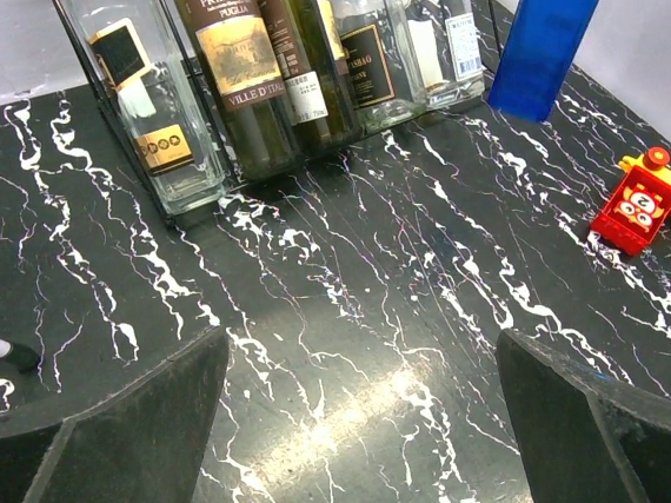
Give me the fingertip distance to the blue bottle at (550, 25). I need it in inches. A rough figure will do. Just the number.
14
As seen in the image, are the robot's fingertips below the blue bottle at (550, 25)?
yes
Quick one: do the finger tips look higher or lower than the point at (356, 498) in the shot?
higher
